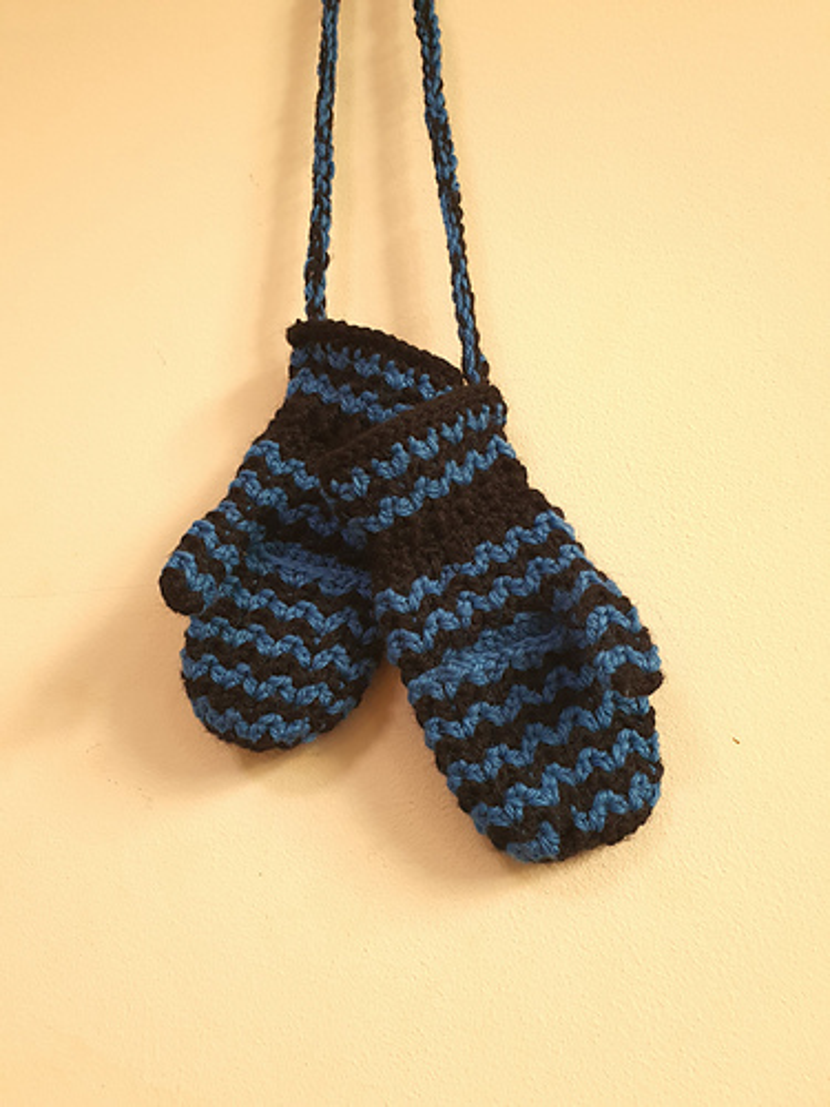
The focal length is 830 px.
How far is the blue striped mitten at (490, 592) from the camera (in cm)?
30.0
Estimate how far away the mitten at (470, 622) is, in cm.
30.0
